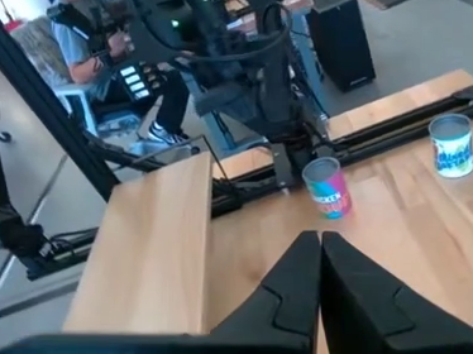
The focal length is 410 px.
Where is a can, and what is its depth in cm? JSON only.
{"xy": [450, 127], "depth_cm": 66.0}
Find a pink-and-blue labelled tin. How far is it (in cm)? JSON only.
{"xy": [324, 177], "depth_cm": 69.8}
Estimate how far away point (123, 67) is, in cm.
205.2
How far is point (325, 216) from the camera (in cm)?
72.3
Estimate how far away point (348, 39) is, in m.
2.61
